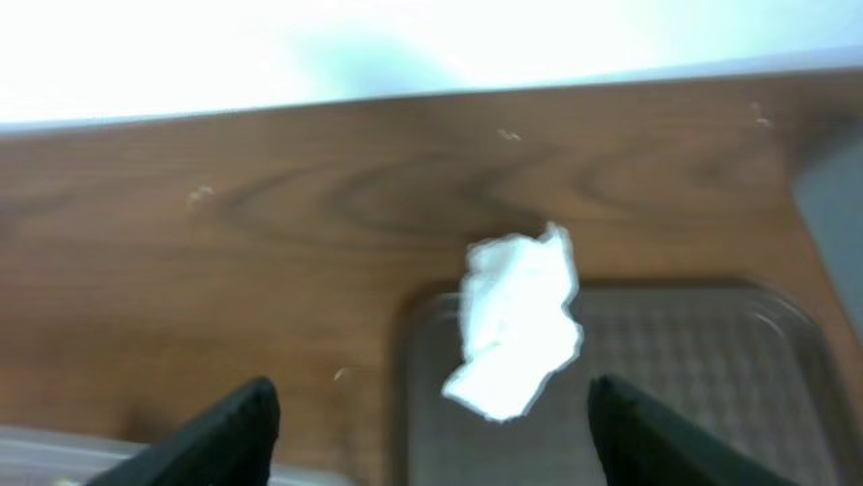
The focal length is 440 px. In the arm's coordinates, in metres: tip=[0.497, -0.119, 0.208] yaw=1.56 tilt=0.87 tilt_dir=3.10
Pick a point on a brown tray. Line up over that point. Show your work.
Brown tray: pixel (720, 348)
Going straight down, the gripper lands at: (420, 424)
Gap right in the picture ≈ 0.211 m
Gap up in the picture ≈ 0.050 m
Picture right, in the arm's axes = (cos(yaw), sin(yaw)) = (cos(1.56), sin(1.56)) = (0.011, 1.000)
Picture up, in the arm's axes = (-sin(yaw), cos(yaw)) = (-1.000, 0.011)
Move = gap right · picture right + gap up · picture up = 0.211 · (0.011, 1.000) + 0.050 · (-1.000, 0.011) = (-0.048, 0.212) m
New position = tip + move = (0.497, -0.119) + (-0.048, 0.212) = (0.449, 0.093) m
Distance to move = √((-0.048)² + 0.212²) = 0.217 m
Lined up before the move (within 0.02 m)? 0.217 ≥ 0.02, so no
